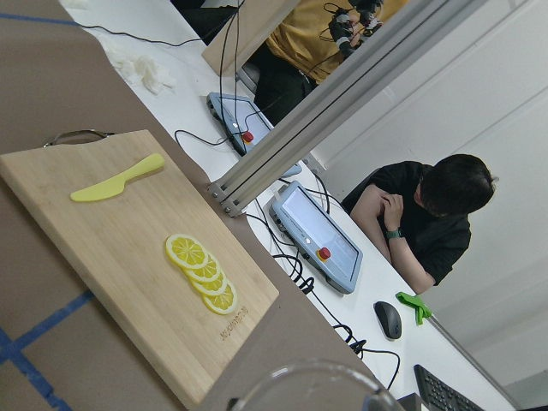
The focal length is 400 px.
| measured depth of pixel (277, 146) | 0.6 meters |
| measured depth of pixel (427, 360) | 1.1 meters |
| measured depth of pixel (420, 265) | 1.5 meters |
